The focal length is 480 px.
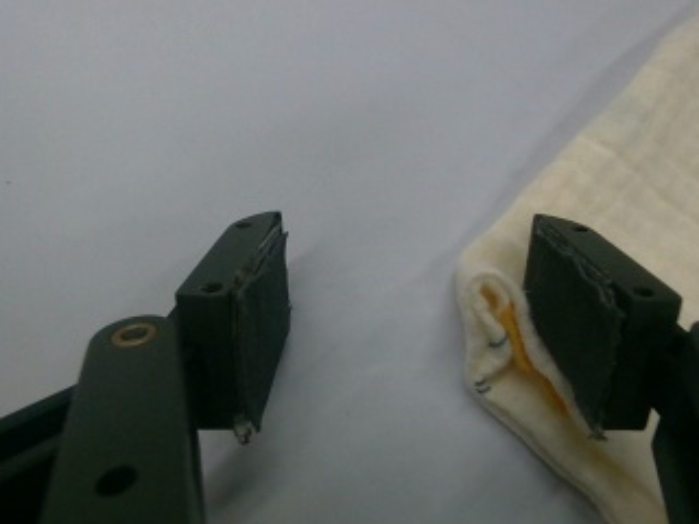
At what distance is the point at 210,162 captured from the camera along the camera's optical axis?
0.422 feet

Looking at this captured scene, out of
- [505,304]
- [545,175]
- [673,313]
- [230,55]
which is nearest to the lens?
[673,313]

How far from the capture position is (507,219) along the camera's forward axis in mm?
109

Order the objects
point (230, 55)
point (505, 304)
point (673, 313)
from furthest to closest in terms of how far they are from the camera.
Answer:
point (230, 55) → point (505, 304) → point (673, 313)

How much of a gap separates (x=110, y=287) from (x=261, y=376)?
0.05m

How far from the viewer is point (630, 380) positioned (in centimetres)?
6.8

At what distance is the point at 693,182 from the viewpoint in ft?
0.40

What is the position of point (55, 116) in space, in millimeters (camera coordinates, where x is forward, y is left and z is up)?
(136, 82, 40)

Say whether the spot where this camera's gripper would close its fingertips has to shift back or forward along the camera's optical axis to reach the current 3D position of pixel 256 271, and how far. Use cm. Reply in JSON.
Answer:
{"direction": "back", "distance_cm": 3.1}

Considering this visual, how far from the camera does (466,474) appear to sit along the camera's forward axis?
0.09 meters

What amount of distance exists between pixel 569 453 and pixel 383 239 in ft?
0.20

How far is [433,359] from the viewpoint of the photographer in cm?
10.3

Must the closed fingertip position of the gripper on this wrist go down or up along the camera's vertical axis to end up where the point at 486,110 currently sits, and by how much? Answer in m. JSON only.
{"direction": "up", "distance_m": 0.047}

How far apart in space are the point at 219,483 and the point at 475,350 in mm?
56

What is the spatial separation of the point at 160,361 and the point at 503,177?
0.10 metres

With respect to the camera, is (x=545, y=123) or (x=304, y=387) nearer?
(x=304, y=387)

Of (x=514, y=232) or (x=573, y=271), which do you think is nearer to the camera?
(x=573, y=271)

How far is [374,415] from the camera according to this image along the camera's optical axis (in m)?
0.10

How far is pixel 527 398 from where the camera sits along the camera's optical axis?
0.284 feet

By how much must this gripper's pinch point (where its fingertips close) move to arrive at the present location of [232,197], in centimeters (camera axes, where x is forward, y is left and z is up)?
(1.2, 4.6, 1.9)

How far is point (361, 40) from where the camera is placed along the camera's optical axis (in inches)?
6.00

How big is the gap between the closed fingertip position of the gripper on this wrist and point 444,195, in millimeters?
25

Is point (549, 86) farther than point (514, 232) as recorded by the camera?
Yes

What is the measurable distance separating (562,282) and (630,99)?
87 mm

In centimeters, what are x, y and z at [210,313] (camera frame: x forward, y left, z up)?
(7.0, 2.0, -0.7)

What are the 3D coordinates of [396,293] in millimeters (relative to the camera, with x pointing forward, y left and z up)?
(110, -11, -7)
